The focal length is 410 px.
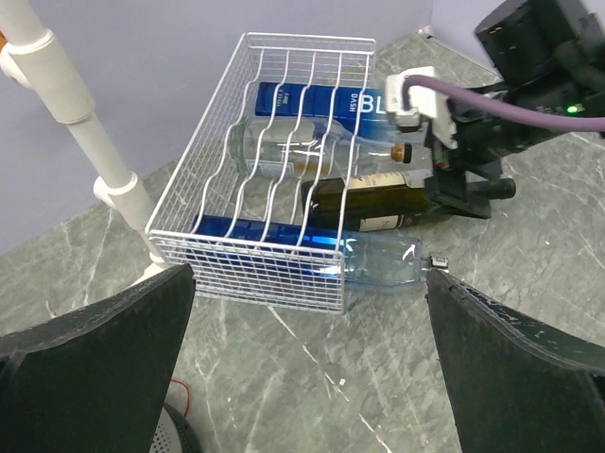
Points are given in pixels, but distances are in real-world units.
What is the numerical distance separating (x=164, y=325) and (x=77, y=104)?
28.5 centimetres

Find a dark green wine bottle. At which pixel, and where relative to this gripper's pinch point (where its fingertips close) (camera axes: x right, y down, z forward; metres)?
(369, 202), offset (0.080, -0.048, 0.350)

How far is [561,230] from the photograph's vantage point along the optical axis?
0.54 metres

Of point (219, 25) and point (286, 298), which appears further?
point (219, 25)

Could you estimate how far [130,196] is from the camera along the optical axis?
424 mm

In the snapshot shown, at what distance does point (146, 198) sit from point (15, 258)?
29.9cm

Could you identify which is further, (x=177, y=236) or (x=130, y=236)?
(x=130, y=236)

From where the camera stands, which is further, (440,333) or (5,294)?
(5,294)

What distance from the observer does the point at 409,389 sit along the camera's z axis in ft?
1.46

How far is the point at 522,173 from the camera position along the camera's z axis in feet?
1.99

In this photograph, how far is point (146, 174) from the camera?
674 millimetres

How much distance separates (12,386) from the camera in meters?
0.07

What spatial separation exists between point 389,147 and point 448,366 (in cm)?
53.3

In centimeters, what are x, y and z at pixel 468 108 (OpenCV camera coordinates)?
(16.0, -11.4, 38.4)

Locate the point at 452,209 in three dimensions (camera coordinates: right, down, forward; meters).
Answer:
(0.164, -0.019, 0.436)

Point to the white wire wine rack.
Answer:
(252, 179)

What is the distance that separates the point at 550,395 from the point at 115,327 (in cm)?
9.1

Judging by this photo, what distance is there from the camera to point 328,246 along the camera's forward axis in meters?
0.44

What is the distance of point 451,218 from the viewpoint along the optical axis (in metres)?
0.57
